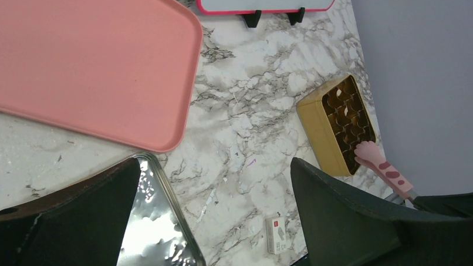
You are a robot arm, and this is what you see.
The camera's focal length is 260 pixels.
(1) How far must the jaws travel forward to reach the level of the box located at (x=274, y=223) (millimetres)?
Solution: 70 mm along the approach axis.
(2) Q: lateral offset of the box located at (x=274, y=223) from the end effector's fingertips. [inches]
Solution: My estimate is 3.4 in right.
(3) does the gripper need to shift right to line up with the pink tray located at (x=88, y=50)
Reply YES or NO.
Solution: NO
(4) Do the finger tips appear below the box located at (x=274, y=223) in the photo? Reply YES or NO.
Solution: NO.
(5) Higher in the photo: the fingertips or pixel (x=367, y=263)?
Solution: The fingertips are higher in the photo.
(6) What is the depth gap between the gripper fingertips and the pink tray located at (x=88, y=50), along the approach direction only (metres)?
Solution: It's 0.179 m.
